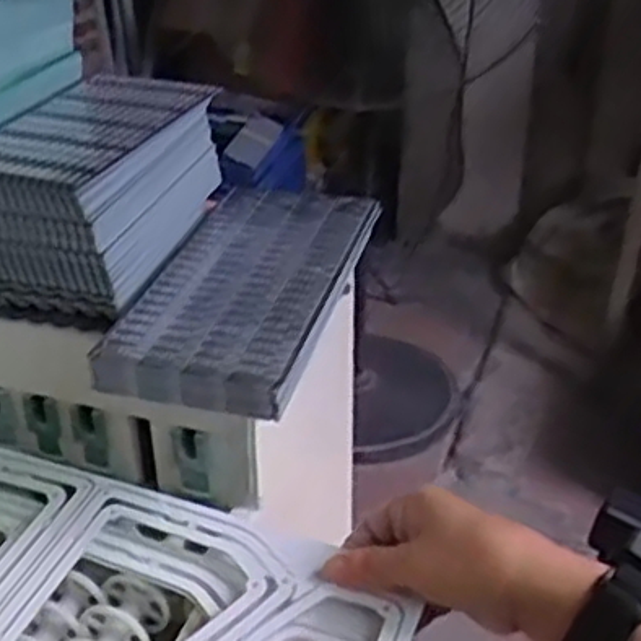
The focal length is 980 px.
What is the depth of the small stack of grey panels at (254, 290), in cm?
60.8
